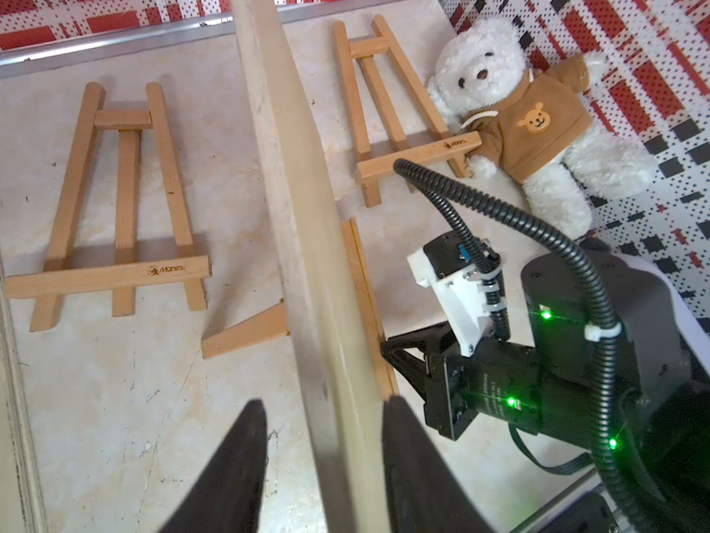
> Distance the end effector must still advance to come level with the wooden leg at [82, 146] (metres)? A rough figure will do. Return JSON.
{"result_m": 0.34}
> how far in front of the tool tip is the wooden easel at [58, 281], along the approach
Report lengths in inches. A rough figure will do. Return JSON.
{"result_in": 9}
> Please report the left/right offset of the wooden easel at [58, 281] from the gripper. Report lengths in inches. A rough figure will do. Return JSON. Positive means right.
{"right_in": -10}
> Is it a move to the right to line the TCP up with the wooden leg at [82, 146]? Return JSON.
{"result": false}
